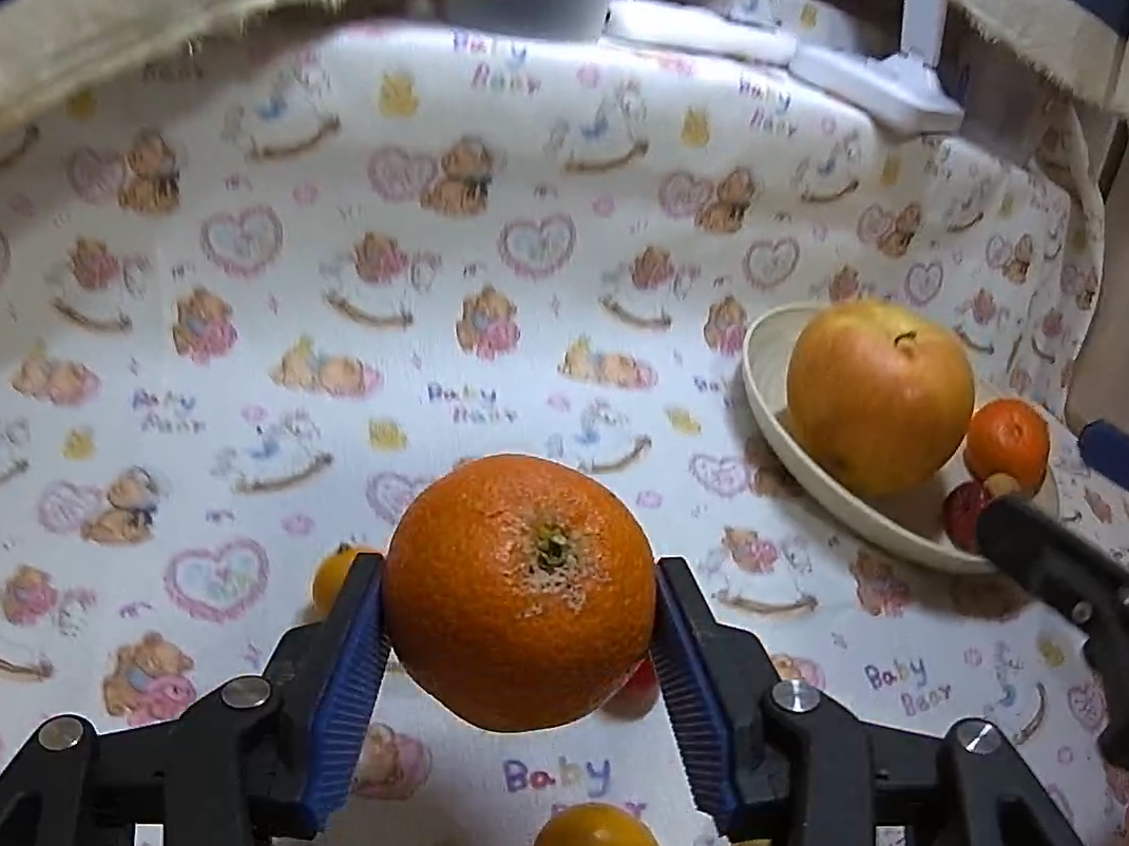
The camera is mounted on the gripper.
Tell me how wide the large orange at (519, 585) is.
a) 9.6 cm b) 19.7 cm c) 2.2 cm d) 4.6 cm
d) 4.6 cm
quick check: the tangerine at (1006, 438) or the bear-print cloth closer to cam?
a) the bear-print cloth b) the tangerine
a) the bear-print cloth
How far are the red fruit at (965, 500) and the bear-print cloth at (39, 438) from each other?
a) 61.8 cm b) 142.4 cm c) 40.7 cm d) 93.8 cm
c) 40.7 cm
